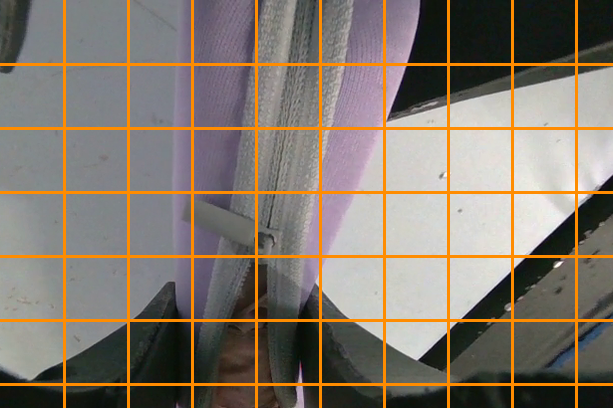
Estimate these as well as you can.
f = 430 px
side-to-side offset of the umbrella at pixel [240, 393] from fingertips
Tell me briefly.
Estimate: 0.1 centimeters left.
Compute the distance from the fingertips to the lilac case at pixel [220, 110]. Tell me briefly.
Around 8.0 centimeters, I'd say.
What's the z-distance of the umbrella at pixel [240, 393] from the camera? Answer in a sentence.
I'd say 10.9 centimeters.
